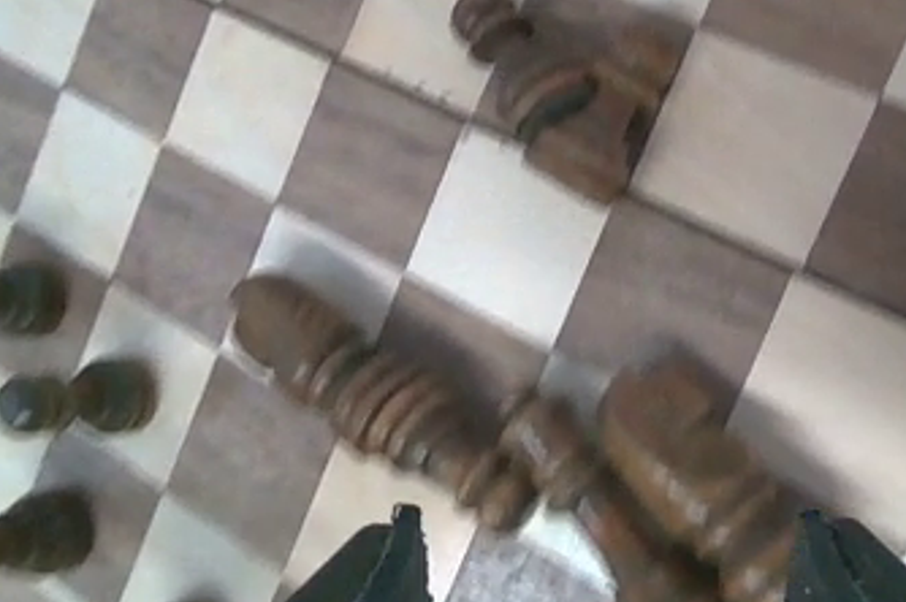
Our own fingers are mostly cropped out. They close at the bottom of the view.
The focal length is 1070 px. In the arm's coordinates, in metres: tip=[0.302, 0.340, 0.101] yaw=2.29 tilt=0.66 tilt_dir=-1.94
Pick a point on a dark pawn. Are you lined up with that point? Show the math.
Dark pawn: pixel (115, 394)
Spot straight below the gripper: (738, 495)
Gap right in the image ≈ -0.120 m
Gap up in the image ≈ 0.012 m
Image right, in the arm's axes = (cos(yaw), sin(yaw)) = (cos(2.29), sin(2.29)) = (-0.659, 0.752)
Image up, in the arm's axes = (-sin(yaw), cos(yaw)) = (-0.752, -0.659)
Move = gap right * image right + gap up * image up = -0.120 * (-0.659, 0.752) + 0.012 * (-0.752, -0.659) = (0.070, -0.098) m
New position = tip + move = (0.302, 0.340) + (0.070, -0.098) = (0.372, 0.242) m
Distance to move = sqrt(0.070^2 + (-0.098)^2) = 0.120 m
Lined up (within 0.02 m)? 0.120 >= 0.02, so no
